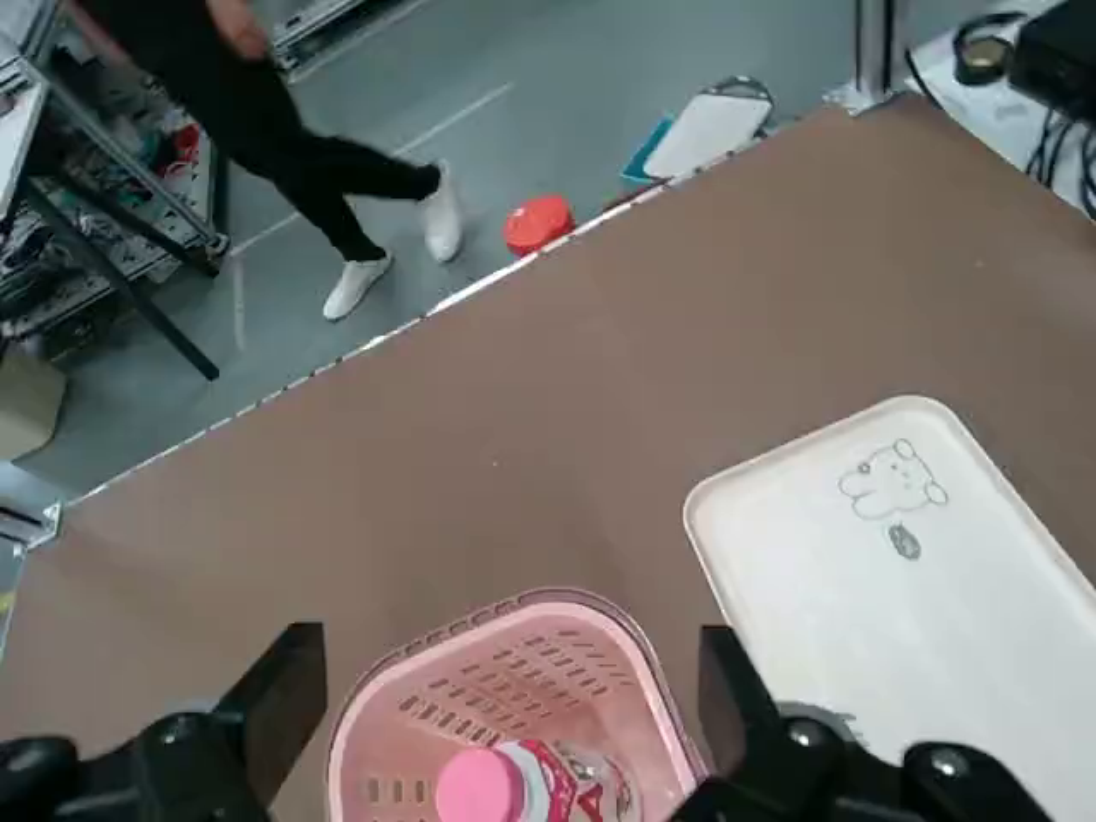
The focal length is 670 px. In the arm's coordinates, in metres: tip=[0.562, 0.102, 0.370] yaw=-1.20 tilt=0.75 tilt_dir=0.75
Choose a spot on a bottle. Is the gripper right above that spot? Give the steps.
Bottle: pixel (531, 780)
Spot straight below the gripper: (679, 737)
Error right in the image ≈ -0.073 m
Error up in the image ≈ -0.017 m
Image right, in the arm's axes = (cos(yaw), sin(yaw)) = (cos(-1.20), sin(-1.20)) = (0.362, -0.932)
Image up, in the arm's axes = (-sin(yaw), cos(yaw)) = (0.932, 0.362)
Move = error right * image right + error up * image up = -0.073 * (0.362, -0.932) + (-0.017) * (0.932, 0.362) = (-0.042, 0.062) m
Target = tip + move = (0.562, 0.102) + (-0.042, 0.062) = (0.520, 0.164) m
Distance to move = sqrt((-0.042)^2 + 0.062^2) = 0.075 m
Lined up (within 0.02 m)? 0.075 >= 0.02, so no
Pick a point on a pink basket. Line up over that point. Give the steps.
Pink basket: pixel (550, 667)
Spot straight below the gripper: (679, 737)
Error right in the image ≈ -0.092 m
Error up in the image ≈ 0.053 m
Image right, in the arm's axes = (cos(yaw), sin(yaw)) = (cos(-1.20), sin(-1.20)) = (0.362, -0.932)
Image up, in the arm's axes = (-sin(yaw), cos(yaw)) = (0.932, 0.362)
Move = error right * image right + error up * image up = -0.092 * (0.362, -0.932) + 0.053 * (0.932, 0.362) = (0.016, 0.105) m
Target = tip + move = (0.562, 0.102) + (0.016, 0.105) = (0.578, 0.207) m
Distance to move = sqrt(0.016^2 + 0.105^2) = 0.106 m
Lined up already (within 0.02 m)? 0.106 >= 0.02, so no
